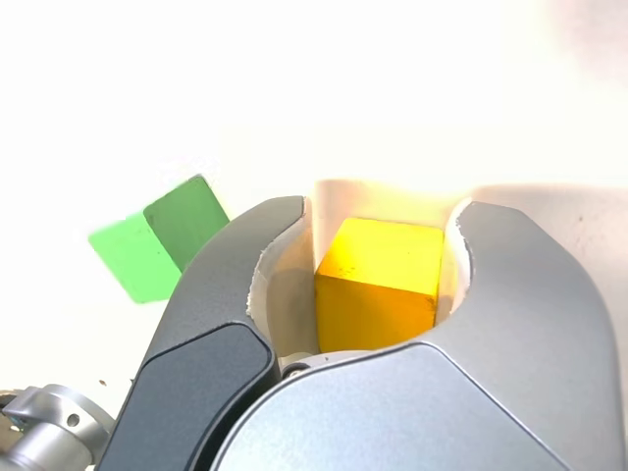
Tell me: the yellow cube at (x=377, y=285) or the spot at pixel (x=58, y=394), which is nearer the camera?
The yellow cube at (x=377, y=285) is closer to the camera.
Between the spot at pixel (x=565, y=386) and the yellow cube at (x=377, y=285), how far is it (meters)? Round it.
Somewhere around 0.07 m.
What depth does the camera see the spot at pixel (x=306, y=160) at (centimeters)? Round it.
About 15 cm.
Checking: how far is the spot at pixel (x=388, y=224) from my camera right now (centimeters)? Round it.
Approximately 15 cm.
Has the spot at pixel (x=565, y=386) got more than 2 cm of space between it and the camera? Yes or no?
yes
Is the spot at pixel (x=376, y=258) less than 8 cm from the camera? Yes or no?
no
